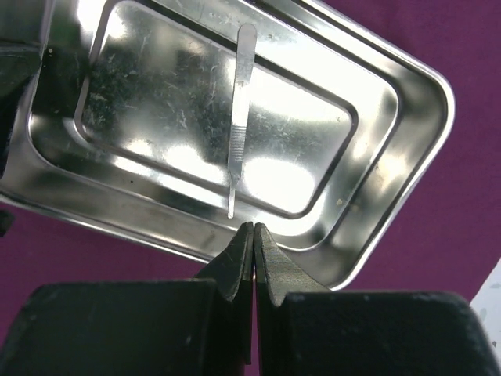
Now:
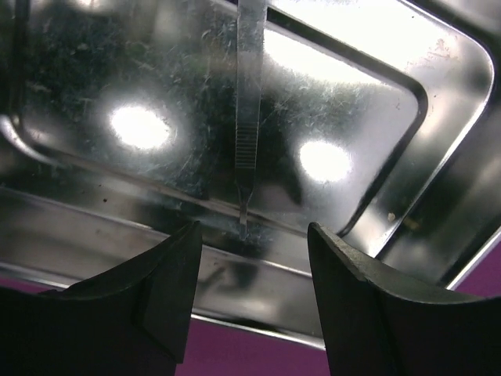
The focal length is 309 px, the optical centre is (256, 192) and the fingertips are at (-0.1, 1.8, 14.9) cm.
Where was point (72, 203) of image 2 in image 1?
[107, 182]
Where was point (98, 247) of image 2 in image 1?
[123, 215]
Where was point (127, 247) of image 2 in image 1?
[145, 218]
